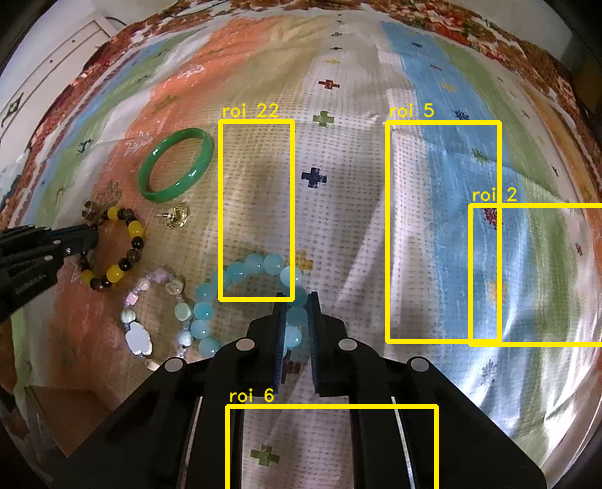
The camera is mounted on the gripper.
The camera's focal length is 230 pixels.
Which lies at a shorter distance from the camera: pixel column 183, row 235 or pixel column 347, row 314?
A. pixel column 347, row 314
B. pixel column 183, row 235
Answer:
A
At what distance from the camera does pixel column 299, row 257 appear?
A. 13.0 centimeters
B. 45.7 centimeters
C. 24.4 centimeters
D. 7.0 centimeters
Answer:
A
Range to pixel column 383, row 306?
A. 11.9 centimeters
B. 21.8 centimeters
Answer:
A
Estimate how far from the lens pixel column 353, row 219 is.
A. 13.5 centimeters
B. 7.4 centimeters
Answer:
A
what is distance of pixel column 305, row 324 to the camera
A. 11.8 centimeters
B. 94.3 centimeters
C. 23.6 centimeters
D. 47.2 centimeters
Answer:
A
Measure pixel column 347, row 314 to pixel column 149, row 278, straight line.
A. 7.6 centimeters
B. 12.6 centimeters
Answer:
B
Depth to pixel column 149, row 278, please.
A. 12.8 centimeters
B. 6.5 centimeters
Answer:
A
